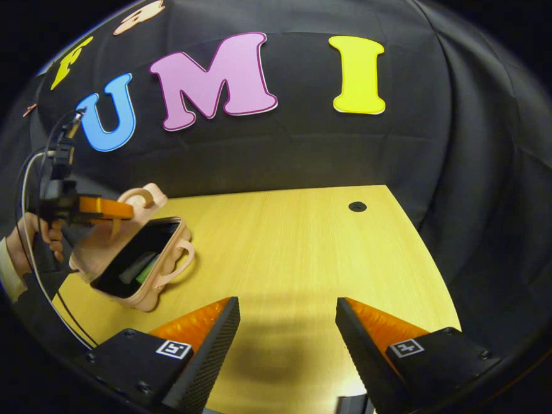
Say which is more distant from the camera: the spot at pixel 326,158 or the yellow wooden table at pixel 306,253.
the spot at pixel 326,158
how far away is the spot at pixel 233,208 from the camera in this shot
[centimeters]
approximately 68.8 cm
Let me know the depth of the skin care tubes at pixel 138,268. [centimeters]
approximately 44.9 cm
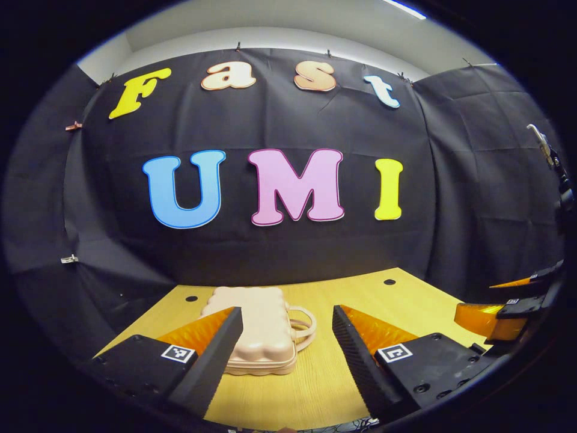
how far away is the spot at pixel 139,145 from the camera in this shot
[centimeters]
approximately 54.9 cm
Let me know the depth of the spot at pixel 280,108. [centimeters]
approximately 62.3 cm
